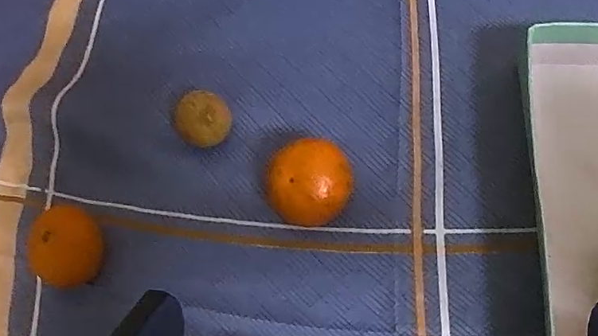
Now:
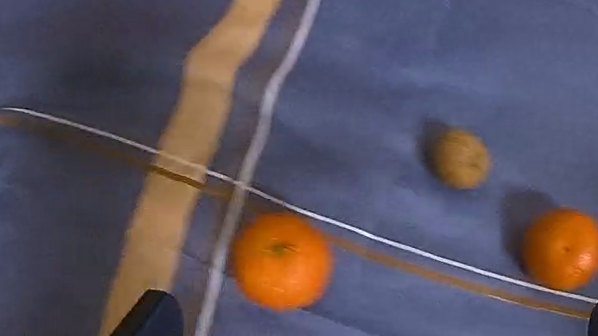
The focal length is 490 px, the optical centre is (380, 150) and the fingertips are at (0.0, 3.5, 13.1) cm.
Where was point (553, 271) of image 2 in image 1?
[287, 207]
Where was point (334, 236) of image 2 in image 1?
[112, 217]
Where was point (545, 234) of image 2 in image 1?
[274, 170]
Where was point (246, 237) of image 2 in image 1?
[32, 232]
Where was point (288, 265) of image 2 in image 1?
[54, 249]
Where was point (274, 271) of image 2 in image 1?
[46, 256]
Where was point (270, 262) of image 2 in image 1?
[43, 249]
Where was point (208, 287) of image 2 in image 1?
[36, 282]
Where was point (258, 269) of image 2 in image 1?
[37, 257]
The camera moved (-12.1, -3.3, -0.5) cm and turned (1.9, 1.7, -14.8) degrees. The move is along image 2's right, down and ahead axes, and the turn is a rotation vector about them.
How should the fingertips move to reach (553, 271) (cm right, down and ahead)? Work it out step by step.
In image 1: (287, 207)
Lens distortion: significant, but it mostly cancels in the depth
With the camera's turn undone = (287, 207) rotated by (-1.9, -1.7, 14.8) degrees = (258, 196)
Shift in x = 258 - 553 = -295 px
Pixels from centre = 258 - 380 = -122 px
Depth = (focal length * move right - pixels from centre * move ahead) / shift = (490 * (-12.1) - (-122) * (-0.5)) / (-295) = (-5929 - 61) / (-295) = -5990 / (-295) = 20.3 cm
Right of the camera ≈ 7.7 cm
Down from the camera ≈ 5.4 cm
From the fingertips = (right, down, depth) - fingertips = (7.7, 5.4, 20.3) - (0.0, 3.5, 13.1) = (7.7, 1.9, 7.2) cm
Between the fingers? no
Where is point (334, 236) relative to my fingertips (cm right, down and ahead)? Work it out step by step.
In image 1: (112, 217)
Lens distortion: too large to triangulate
Depth ≈ 21.1 cm
Right of the camera = (x - centre x) * depth / focal length = (334 - 380) * 21.1 / 490 = -2.0 cm
Down from the camera = (y - centre y) * depth / focal length = (236 - 150) * 21.1 / 490 = 3.7 cm
From the fingertips = (right, down, depth) - fingertips = (-2.0, 3.7, 21.1) - (0.0, 3.5, 13.1) = (-2.0, 0.2, 8.0) cm
Between the fingers? no
